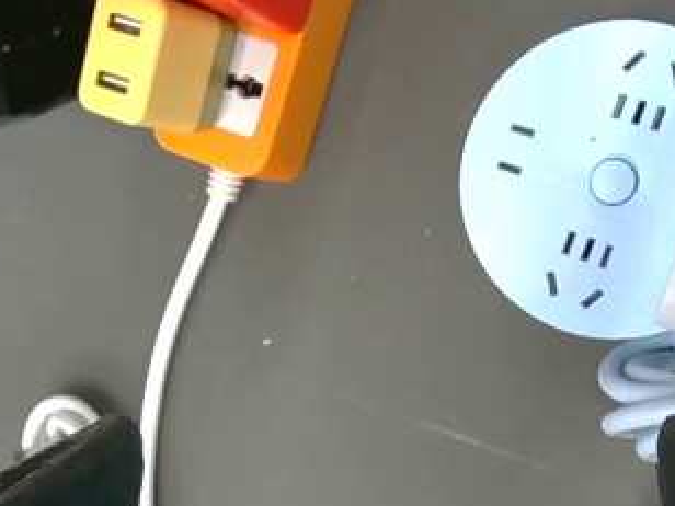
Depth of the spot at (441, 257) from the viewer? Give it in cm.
about 31.7 centimeters

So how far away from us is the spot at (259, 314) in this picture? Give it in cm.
about 34.6 centimeters

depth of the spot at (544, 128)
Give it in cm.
about 27.3 centimeters

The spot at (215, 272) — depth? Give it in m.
about 0.353 meters

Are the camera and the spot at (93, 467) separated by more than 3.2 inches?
yes

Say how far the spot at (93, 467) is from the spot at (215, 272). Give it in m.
about 0.226 meters

